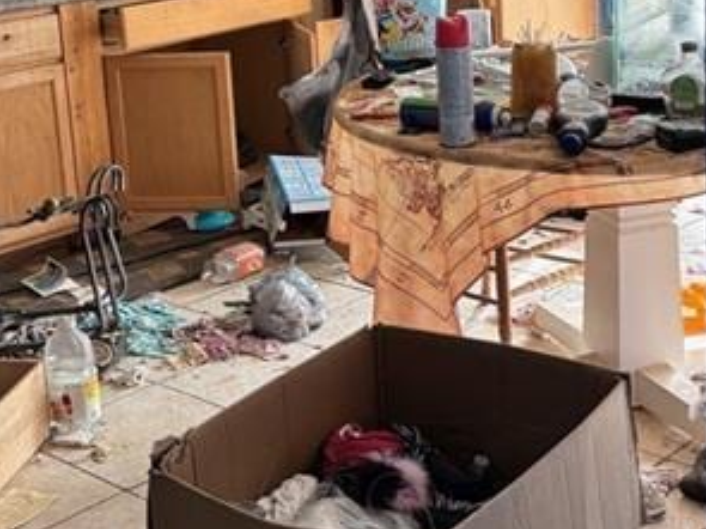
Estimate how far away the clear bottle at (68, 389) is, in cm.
322.5
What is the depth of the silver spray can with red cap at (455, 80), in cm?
248.4
